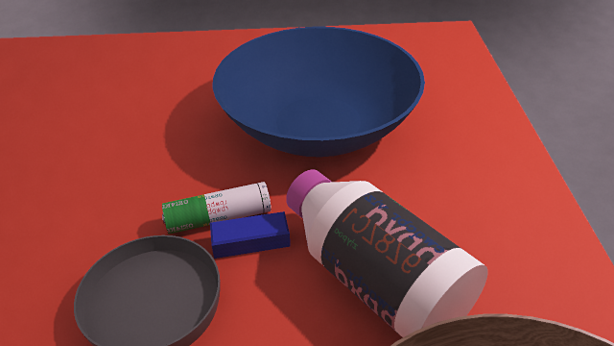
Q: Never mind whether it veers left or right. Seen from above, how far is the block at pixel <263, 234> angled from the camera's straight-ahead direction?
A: Roughly 80°
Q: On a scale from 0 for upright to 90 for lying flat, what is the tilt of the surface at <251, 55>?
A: Roughly 27°
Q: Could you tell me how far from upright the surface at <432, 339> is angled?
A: Roughly 12°
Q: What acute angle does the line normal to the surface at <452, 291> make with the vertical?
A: Roughly 89°
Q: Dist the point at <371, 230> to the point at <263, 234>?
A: Roughly 8 centimeters
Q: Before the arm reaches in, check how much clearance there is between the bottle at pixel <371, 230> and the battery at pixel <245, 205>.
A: Roughly 2 centimeters
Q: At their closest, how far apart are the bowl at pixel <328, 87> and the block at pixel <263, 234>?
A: Roughly 5 centimeters
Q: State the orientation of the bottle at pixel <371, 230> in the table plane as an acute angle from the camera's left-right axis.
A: Roughly 50°
